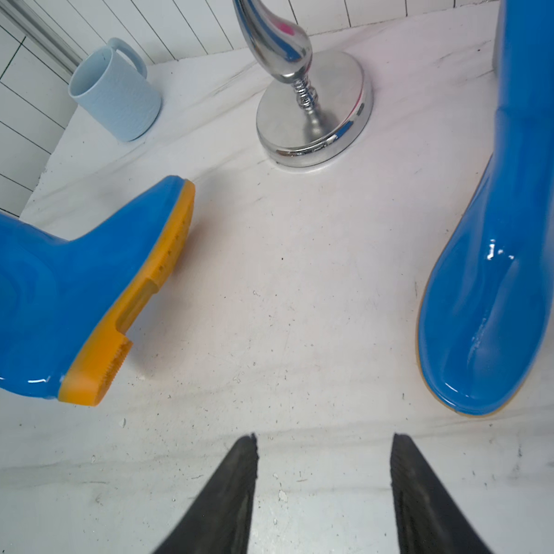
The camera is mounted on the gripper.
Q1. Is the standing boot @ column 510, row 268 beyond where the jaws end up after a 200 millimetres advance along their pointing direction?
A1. nope

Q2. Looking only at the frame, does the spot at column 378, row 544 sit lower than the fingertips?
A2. yep

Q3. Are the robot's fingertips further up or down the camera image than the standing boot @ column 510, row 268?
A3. down

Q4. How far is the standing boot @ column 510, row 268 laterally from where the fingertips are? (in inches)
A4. 5 inches to the right

